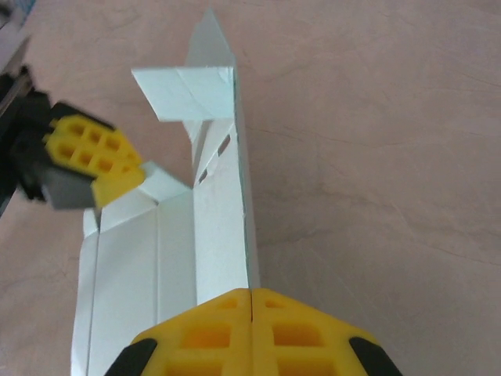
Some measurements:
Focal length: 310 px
Is 10cm more than the distance from the fingertips to the paper box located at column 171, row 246? (Y/N) N
